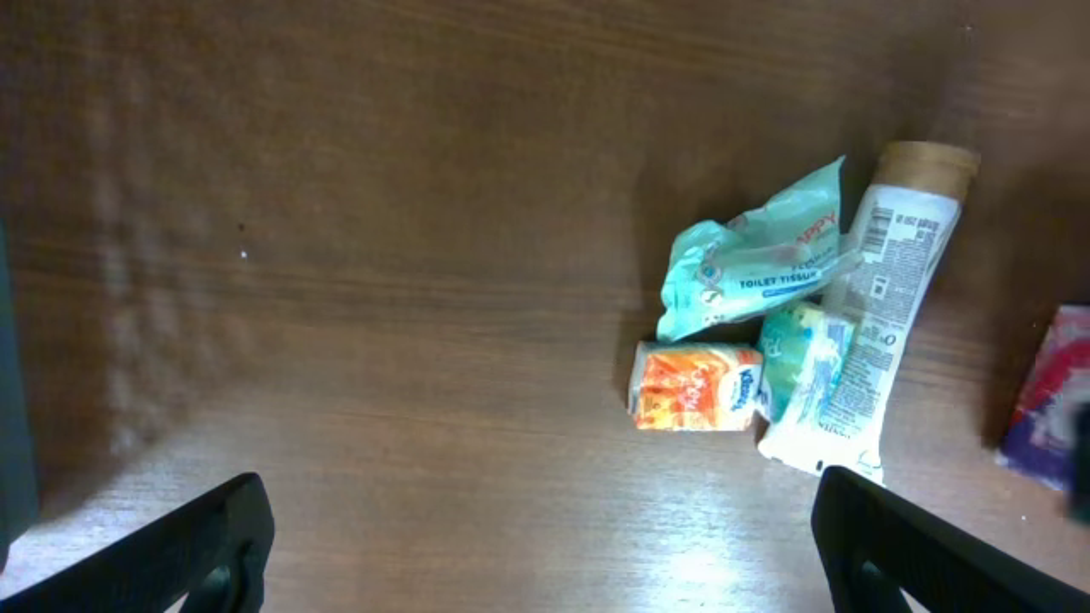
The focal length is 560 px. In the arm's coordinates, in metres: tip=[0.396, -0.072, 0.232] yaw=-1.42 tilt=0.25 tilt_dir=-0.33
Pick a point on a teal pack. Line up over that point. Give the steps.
Teal pack: at (755, 263)
Spot straight below the gripper: (496, 271)
Error right in the picture ≈ 0.143 m
Error up in the picture ≈ 0.010 m
Picture right, in the arm's axes = (cos(yaw), sin(yaw)) = (cos(-1.42), sin(-1.42)) = (0.150, -0.989)
Picture up, in the arm's axes = (-sin(yaw), cos(yaw)) = (0.989, 0.150)
Move = error right × picture right + error up × picture up = 0.143 × (0.150, -0.989) + 0.010 × (0.989, 0.150) = (0.031, -0.140) m
New position = tip + move = (0.396, -0.072) + (0.031, -0.140) = (0.427, -0.212) m
Length of the move = √(0.031² + (-0.140)²) = 0.143 m
Already lined up (within 0.02 m)? 0.143 ≥ 0.02, so no
